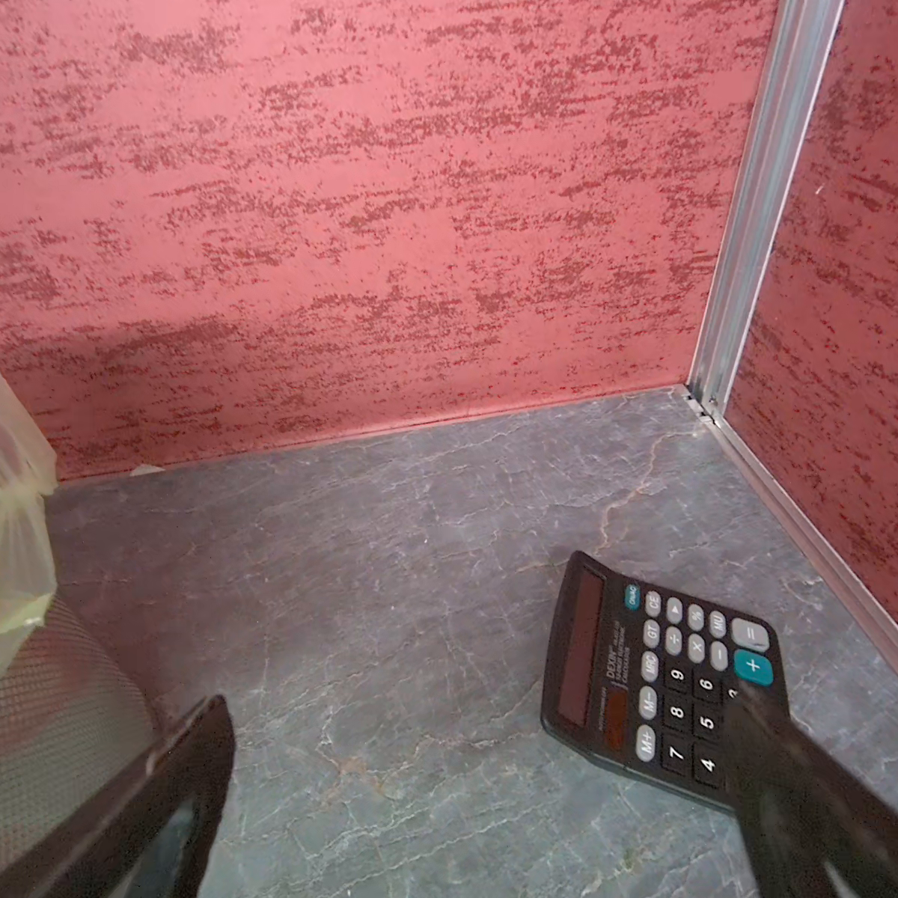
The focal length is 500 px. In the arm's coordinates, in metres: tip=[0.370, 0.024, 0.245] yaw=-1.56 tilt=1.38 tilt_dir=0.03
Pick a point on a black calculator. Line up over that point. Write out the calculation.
Black calculator: at (651, 652)
Where the gripper would land: below the picture
Gap right in the picture ≈ 0.096 m
Gap up in the picture ≈ 0.133 m
Picture right, in the arm's axes = (cos(yaw), sin(yaw)) = (cos(-1.56), sin(-1.56)) = (0.011, -1.000)
Picture up, in the arm's axes = (-sin(yaw), cos(yaw)) = (1.000, 0.011)
Move = gap right × picture right + gap up × picture up = 0.096 × (0.011, -1.000) + 0.133 × (1.000, 0.011) = (0.134, -0.095) m
Target = tip + move = (0.370, 0.024) + (0.134, -0.095) = (0.504, -0.071) m
Distance to move = √(0.134² + (-0.095)²) = 0.164 m
Already lined up (within 0.02 m)? 0.164 ≥ 0.02, so no
